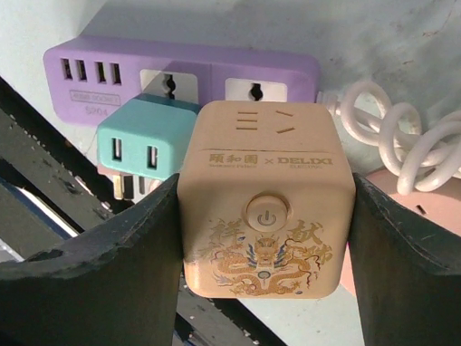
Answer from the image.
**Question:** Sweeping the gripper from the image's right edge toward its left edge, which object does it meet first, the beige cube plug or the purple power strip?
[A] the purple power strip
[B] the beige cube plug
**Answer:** B

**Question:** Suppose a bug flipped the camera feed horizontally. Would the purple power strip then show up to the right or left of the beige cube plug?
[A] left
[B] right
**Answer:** B

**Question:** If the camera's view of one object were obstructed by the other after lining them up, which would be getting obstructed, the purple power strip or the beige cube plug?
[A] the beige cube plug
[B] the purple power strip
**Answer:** B

